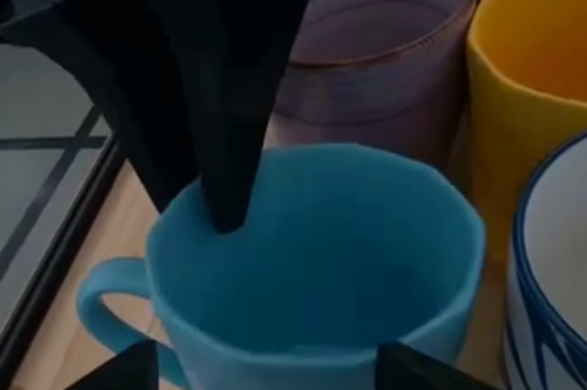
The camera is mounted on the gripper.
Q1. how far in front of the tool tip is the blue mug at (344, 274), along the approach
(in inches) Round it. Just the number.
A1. 3

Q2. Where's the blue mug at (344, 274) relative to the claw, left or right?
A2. right

